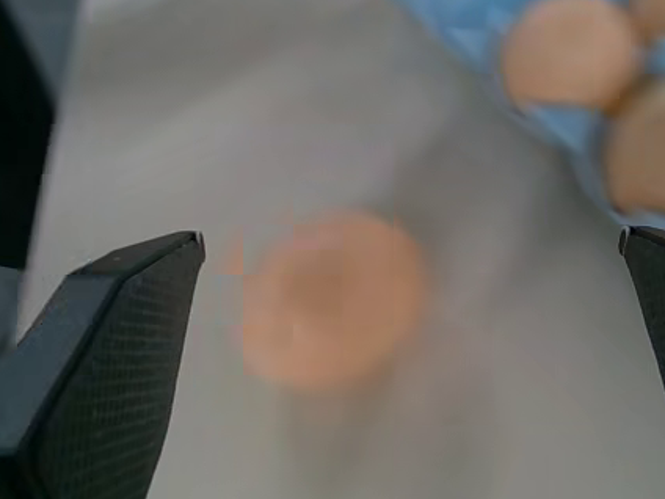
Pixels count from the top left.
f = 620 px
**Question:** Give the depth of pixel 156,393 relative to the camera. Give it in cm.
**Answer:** 8.3 cm.

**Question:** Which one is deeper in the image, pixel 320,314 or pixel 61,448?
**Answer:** Pixel 320,314.

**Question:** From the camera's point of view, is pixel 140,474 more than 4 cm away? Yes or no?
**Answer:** Yes.

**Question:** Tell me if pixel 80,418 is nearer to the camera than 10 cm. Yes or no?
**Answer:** Yes.

